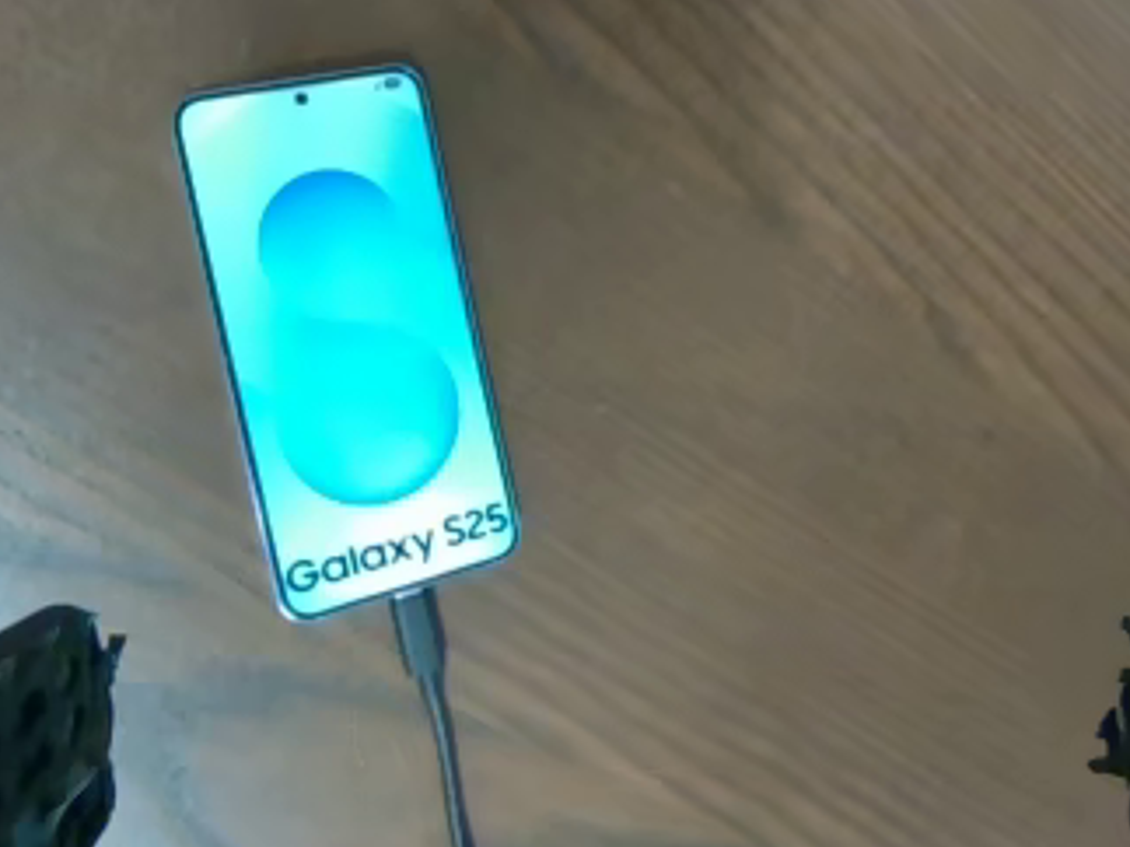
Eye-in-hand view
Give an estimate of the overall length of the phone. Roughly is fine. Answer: Approx. 6 in
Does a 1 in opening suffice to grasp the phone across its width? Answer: No
